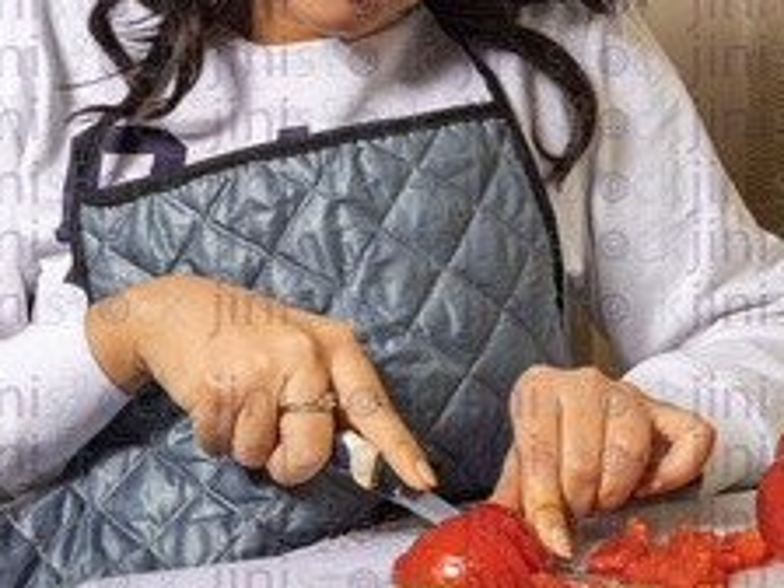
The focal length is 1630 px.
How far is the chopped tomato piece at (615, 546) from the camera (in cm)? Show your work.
Edge pixels: (644, 519), (589, 574)
Actual size ≈ 3.9 cm
Size in pixels = sqrt((644 - 589)^2 + (574 - 519)^2) = 78 px
Distance from the camera = focal length * actual size / size in pixels = 1630 * 3.9 / 78 = 81.5 cm
